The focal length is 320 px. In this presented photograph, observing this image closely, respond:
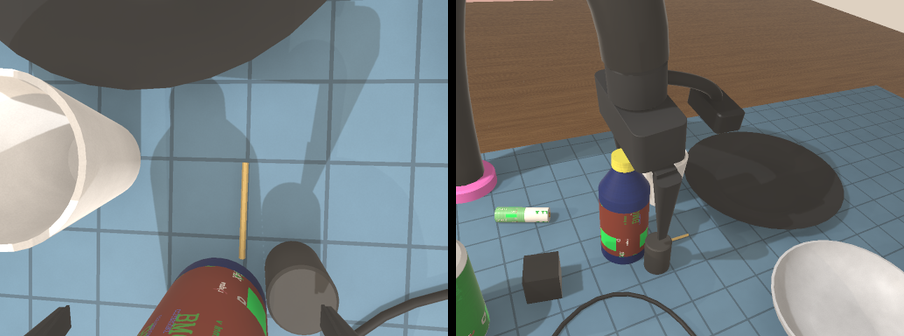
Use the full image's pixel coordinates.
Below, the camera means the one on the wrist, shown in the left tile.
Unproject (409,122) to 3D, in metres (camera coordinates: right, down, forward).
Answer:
(0.106, -0.026, 0.182)

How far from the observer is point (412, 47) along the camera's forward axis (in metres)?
0.180

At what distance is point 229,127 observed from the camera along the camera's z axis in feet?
0.635

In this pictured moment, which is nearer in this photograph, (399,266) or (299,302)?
(299,302)

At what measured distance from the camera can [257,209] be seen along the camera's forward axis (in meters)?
0.193

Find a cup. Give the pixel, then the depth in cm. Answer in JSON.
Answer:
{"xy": [54, 160], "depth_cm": 19.0}

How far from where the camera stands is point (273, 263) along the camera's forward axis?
167 mm

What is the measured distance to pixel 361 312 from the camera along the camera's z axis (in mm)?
189

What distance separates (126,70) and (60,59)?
4.0cm

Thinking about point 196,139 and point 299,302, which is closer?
point 299,302

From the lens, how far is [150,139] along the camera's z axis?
0.199 m

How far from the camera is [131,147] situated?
0.597 ft

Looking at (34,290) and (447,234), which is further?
(34,290)

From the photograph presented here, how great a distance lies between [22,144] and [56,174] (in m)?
0.029

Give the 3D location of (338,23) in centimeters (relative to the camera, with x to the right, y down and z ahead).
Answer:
(6.7, -8.4, 18.4)

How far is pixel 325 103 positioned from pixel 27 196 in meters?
0.171

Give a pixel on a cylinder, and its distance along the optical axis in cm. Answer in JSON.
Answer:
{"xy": [297, 288], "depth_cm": 14.7}

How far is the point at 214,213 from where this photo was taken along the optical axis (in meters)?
0.196

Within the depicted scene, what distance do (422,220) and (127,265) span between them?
181 millimetres
